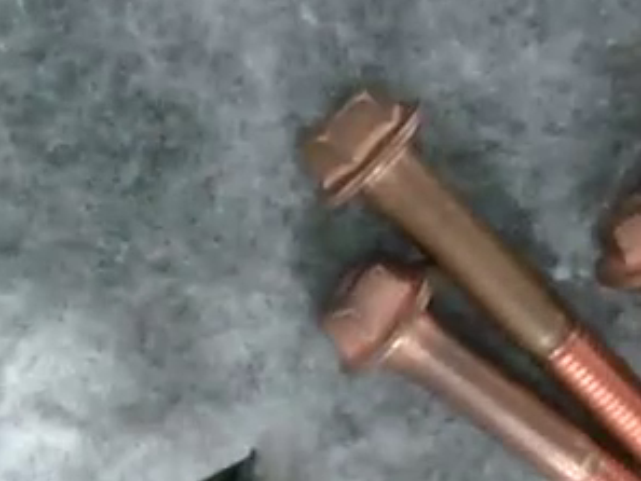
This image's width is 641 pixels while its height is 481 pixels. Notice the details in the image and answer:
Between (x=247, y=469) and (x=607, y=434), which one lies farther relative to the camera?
(x=607, y=434)

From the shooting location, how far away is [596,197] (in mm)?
145

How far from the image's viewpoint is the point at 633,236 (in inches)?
5.35

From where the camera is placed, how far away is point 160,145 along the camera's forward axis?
0.470ft

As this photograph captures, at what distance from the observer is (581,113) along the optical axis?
144 millimetres

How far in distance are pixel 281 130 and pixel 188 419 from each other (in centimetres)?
4.6

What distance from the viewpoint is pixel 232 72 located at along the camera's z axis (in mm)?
142

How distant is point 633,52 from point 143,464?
9.4 cm

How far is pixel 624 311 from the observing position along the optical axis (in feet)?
0.484

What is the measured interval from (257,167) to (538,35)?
44 mm

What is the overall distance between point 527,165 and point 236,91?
0.143 ft

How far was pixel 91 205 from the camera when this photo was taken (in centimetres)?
14.4

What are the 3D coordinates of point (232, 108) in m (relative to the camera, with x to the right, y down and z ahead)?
(-0.013, -0.019, 0.143)

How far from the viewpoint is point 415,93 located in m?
0.143

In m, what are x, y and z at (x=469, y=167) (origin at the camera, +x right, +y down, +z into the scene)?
(0.022, -0.011, 0.145)

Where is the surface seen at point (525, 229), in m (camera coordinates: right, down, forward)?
(0.030, -0.001, 0.146)

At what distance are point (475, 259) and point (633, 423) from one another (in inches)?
1.39

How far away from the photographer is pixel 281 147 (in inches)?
5.65

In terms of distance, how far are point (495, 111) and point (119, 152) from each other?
0.179 ft
